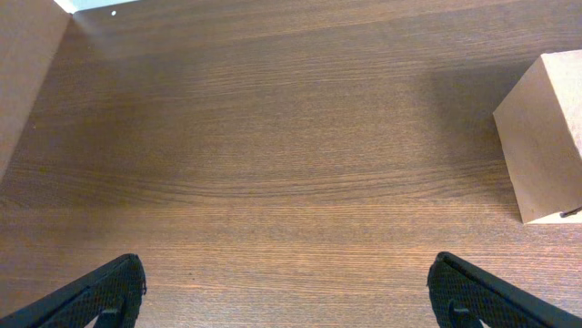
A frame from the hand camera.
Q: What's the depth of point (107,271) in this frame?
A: From where the picture was taken, point (107,271) is about 7.8 centimeters away.
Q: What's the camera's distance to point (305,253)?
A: The distance from the camera to point (305,253) is 33.1 centimeters.
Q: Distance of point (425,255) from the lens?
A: Point (425,255) appears at a camera distance of 30.7 centimeters.
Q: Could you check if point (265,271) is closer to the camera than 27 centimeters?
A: No
